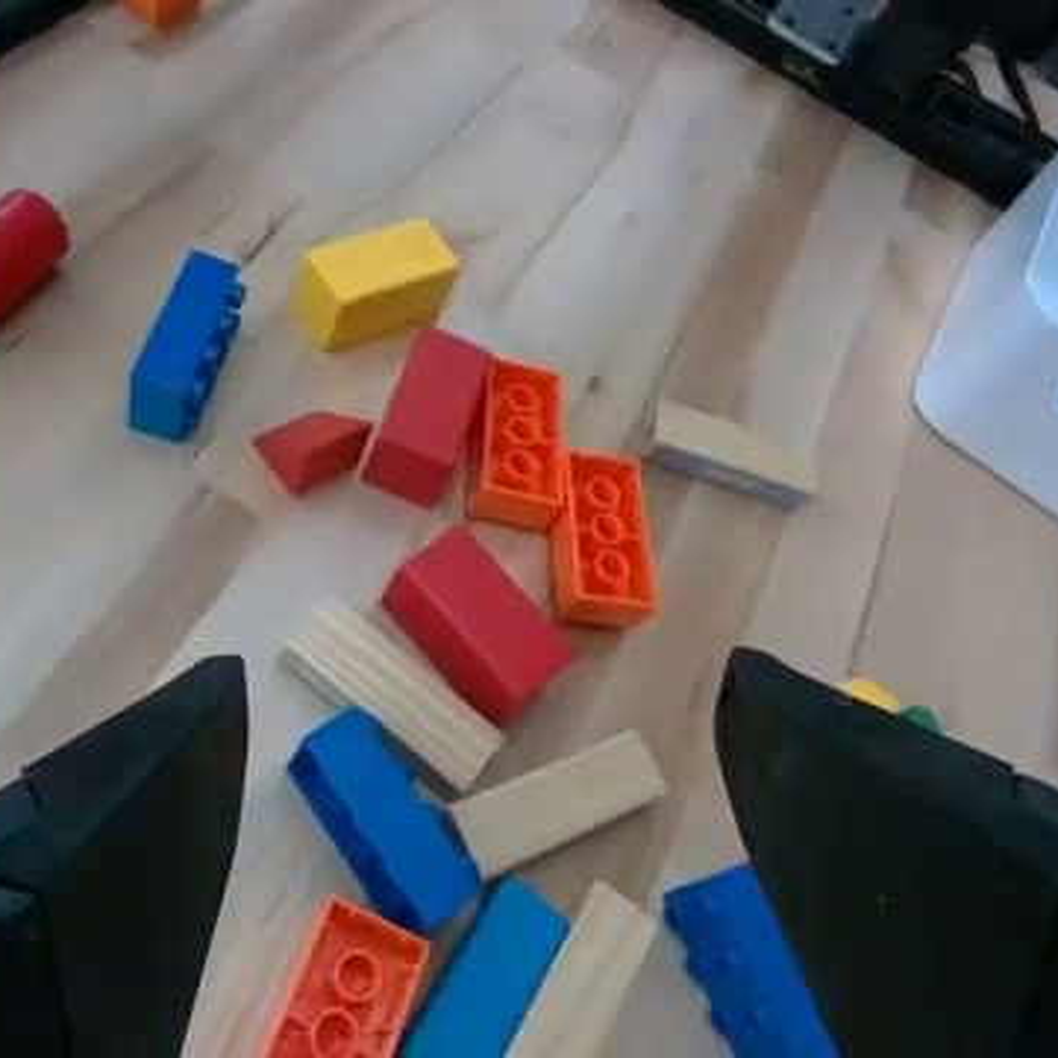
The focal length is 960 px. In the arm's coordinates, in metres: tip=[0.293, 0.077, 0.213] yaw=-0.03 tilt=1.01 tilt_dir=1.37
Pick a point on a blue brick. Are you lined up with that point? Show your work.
Blue brick: pixel (404, 853)
Where the gripper would land if it went straight down: (245, 1016)
Offset right in the picture: about 0.038 m
Offset up in the picture: about 0.038 m
Picture right, in the arm's axes = (cos(yaw), sin(yaw)) = (cos(-0.03), sin(-0.03)) = (1.000, -0.030)
Picture up, in the arm's axes = (-sin(yaw), cos(yaw)) = (0.030, 1.000)
Move = offset right * picture right + offset up * picture up = 0.038 * (1.000, -0.030) + 0.038 * (0.030, 1.000) = (0.039, 0.037) m
Target = tip + move = (0.293, 0.077) + (0.039, 0.037) = (0.332, 0.114) m
Length of the move = sqrt(0.039^2 + 0.037^2) = 0.054 m
Lined up (within 0.02 m)? 0.054 >= 0.02, so no
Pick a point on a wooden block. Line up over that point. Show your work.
Wooden block: pixel (548, 806)
Where the gripper would land if it went straight down: (245, 1016)
Offset right in the picture: about 0.089 m
Offset up in the picture: about 0.063 m
Picture right, in the arm's axes = (cos(yaw), sin(yaw)) = (cos(-0.03), sin(-0.03)) = (1.000, -0.030)
Picture up, in the arm's axes = (-sin(yaw), cos(yaw)) = (0.030, 1.000)
Move = offset right * picture right + offset up * picture up = 0.089 * (1.000, -0.030) + 0.063 * (0.030, 1.000) = (0.091, 0.060) m
Target = tip + move = (0.293, 0.077) + (0.091, 0.060) = (0.384, 0.137) m
Length of the move = sqrt(0.091^2 + 0.060^2) = 0.109 m
Lined up before moving (within 0.02 m)? 0.109 >= 0.02, so no
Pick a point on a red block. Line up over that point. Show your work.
Red block: pixel (456, 603)
Where the gripper would land if it went straight down: (245, 1016)
Offset right in the picture: about 0.054 m
Offset up in the picture: about 0.121 m
Picture right, in the arm's axes = (cos(yaw), sin(yaw)) = (cos(-0.03), sin(-0.03)) = (1.000, -0.030)
Picture up, in the arm's axes = (-sin(yaw), cos(yaw)) = (0.030, 1.000)
Move = offset right * picture right + offset up * picture up = 0.054 * (1.000, -0.030) + 0.121 * (0.030, 1.000) = (0.058, 0.119) m
Target = tip + move = (0.293, 0.077) + (0.058, 0.119) = (0.351, 0.196) m
Length of the move = sqrt(0.058^2 + 0.119^2) = 0.132 m
Lined up before moving (within 0.02 m)? 0.132 >= 0.02, so no
